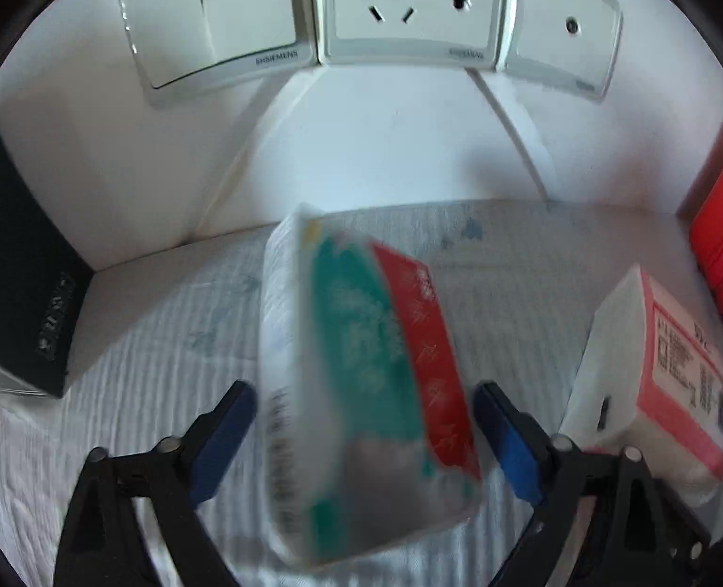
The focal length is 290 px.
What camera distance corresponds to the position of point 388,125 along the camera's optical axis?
0.129 metres

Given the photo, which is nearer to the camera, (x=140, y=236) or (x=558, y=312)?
(x=558, y=312)

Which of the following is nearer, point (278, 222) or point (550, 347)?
point (550, 347)

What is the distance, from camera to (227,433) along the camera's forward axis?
0.267ft

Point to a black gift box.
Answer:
(23, 288)

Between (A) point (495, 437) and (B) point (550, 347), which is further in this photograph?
(B) point (550, 347)

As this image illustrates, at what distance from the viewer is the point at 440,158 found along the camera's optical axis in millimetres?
149

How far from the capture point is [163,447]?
6.1 cm

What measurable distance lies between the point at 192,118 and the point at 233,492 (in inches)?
6.68

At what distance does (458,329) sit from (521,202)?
4.74 inches

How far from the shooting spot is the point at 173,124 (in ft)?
0.334

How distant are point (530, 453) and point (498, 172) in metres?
0.163

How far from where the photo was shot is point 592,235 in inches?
6.40

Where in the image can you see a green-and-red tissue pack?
[361,391]

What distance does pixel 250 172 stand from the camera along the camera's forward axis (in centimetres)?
13.9

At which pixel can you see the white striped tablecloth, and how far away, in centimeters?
[526,288], 13.9 centimeters

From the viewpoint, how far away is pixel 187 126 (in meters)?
0.105

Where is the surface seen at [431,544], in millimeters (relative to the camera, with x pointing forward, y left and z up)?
(77, -27, -96)

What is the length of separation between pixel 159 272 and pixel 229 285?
2.39 inches

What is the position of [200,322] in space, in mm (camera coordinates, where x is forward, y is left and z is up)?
(134, 84, -15)
